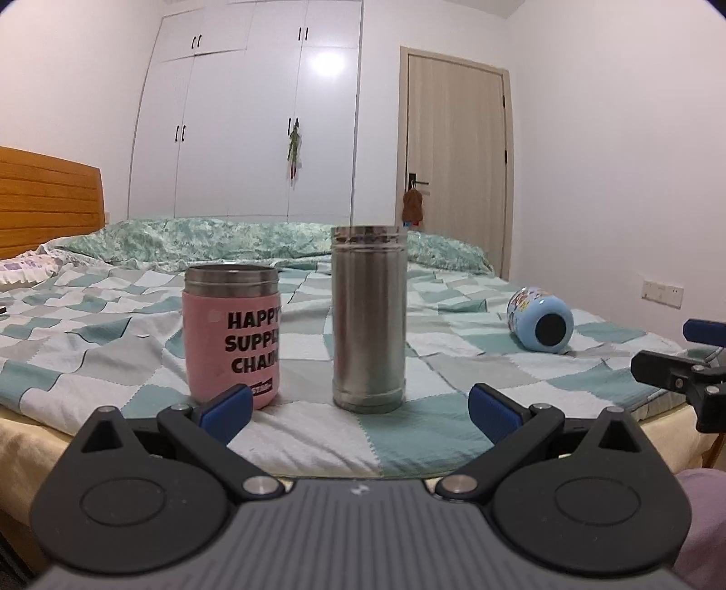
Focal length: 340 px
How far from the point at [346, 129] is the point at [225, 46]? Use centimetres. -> 125.7cm
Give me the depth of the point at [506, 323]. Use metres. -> 0.542m
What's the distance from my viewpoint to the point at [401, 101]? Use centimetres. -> 217.1cm
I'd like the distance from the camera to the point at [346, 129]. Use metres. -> 2.178m
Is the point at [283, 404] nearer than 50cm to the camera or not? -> yes
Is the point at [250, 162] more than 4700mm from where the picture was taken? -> no
